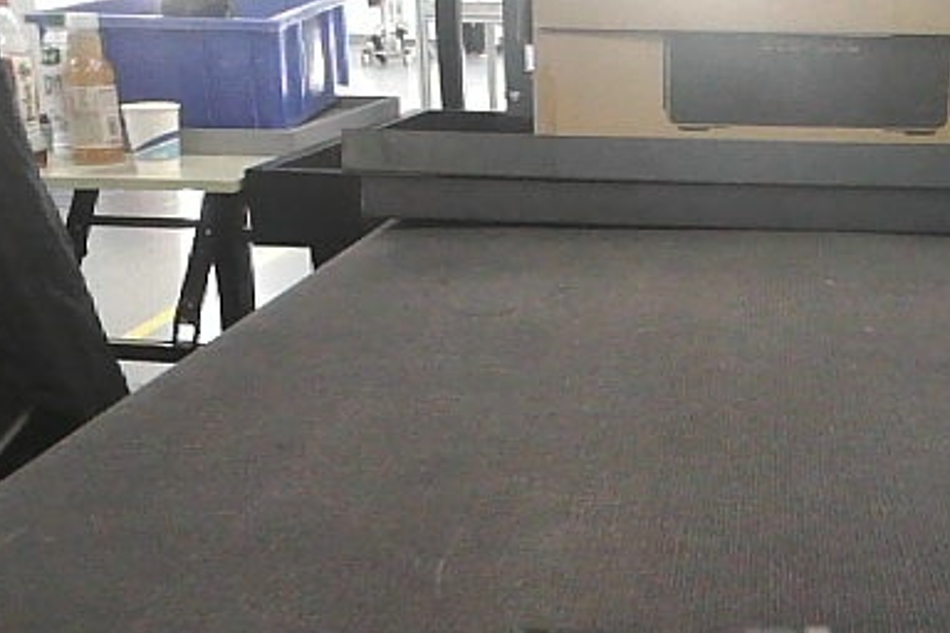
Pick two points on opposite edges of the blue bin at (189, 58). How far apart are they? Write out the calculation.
Physical size ≈ 13.1 cm
Edges: (189, 18), (189, 127)
Size in pixels = 127 − 18 = 109 px
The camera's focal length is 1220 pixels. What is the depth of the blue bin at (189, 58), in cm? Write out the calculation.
Depth = focal length × physical size ÷ size in pixels = 1220 × 13.1 ÷ 109 = 146.6 cm
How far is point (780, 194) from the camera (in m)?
1.001
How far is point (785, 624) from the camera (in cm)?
43.2
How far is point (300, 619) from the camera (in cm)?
43.8
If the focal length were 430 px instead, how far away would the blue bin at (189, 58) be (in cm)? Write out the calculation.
Depth = focal length × physical size ÷ size in pixels = 430 × 13.1 ÷ 109 = 51.7 cm
